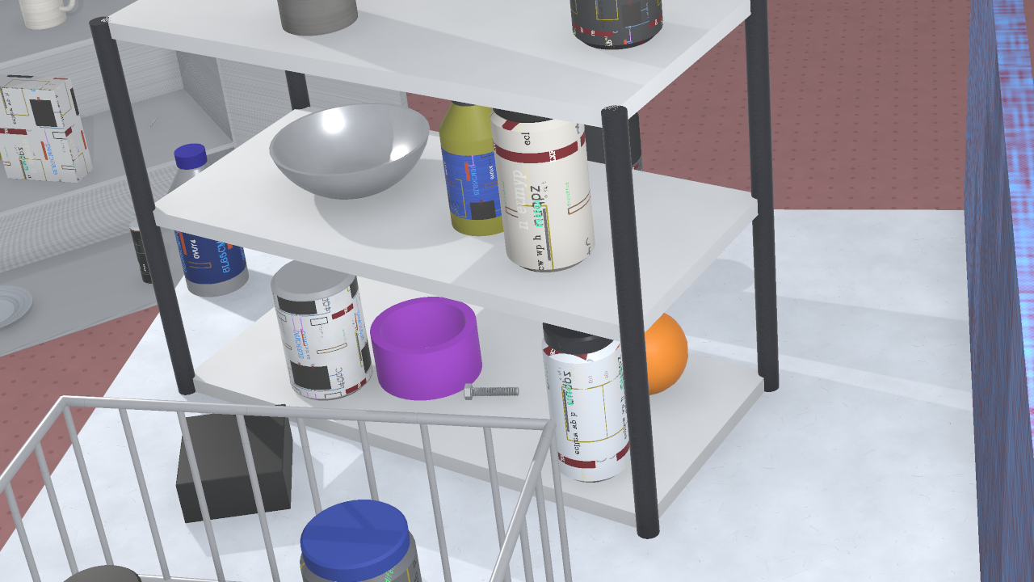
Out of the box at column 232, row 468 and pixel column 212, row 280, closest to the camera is the box at column 232, row 468.
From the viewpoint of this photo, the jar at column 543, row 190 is 132 cm away.
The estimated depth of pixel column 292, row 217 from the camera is 148 cm.
